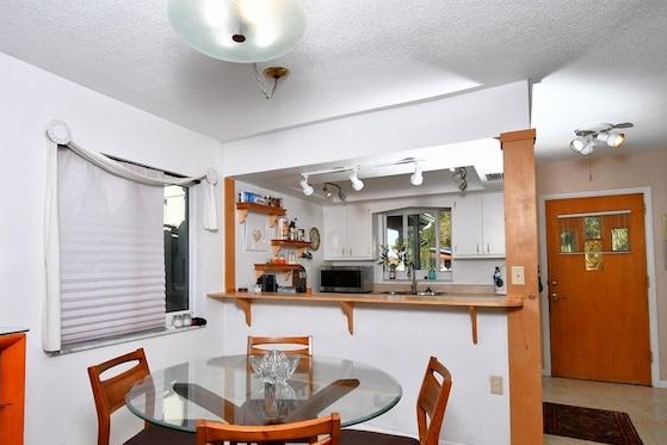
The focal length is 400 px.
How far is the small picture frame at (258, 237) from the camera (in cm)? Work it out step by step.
Opposite edges: (257, 220), (256, 251)
Physical size ≈ 32.6 cm
Apparent size = sqrt((257 - 256)^2 + (251 - 220)^2) = 31 px
Depth = focal length * physical size / apparent size = 400 * 32.6 / 31 = 420.6 cm
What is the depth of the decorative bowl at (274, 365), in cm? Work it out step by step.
Opposite edges: (249, 359), (299, 359)
Physical size ≈ 23.7 cm
Apparent size = 299 - 249 = 50 px
Depth = focal length * physical size / apparent size = 400 * 23.7 / 50 = 189.6 cm
